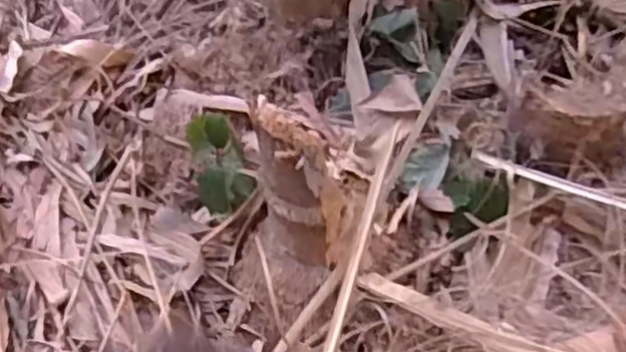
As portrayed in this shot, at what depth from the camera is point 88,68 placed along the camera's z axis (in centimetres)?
120.7

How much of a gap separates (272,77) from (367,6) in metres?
0.154

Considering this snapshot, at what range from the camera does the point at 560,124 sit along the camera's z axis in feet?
2.514

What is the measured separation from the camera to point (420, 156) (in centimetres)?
86.0

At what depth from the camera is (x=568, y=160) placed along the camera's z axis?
30.81 inches

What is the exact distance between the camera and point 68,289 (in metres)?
0.897

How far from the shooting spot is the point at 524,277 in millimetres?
803

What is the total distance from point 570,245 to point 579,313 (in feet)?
0.244

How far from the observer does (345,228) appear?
0.775 meters

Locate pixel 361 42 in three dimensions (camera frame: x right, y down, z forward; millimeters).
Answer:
(60, -171, 958)

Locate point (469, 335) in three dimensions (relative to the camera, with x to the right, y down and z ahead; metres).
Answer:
(0.145, 0.152, 0.693)

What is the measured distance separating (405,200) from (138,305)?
1.193 feet

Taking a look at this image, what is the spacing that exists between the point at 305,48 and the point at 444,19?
0.189m

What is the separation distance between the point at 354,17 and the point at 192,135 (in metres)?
0.260

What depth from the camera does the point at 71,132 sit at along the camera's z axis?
113.3 cm

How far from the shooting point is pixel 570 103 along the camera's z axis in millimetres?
770

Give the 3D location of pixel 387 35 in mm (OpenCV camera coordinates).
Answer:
(94, -182, 972)
